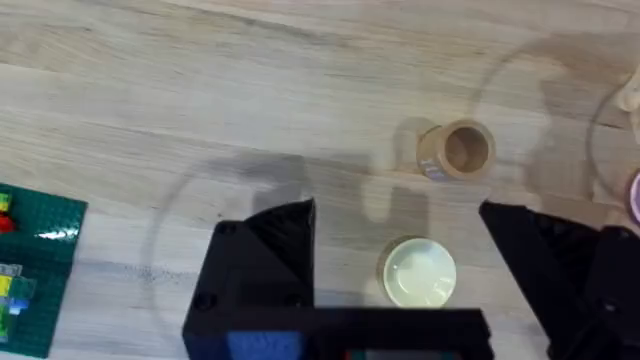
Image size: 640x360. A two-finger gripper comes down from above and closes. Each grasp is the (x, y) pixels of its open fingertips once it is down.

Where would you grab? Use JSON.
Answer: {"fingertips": [[444, 115], [461, 190]]}

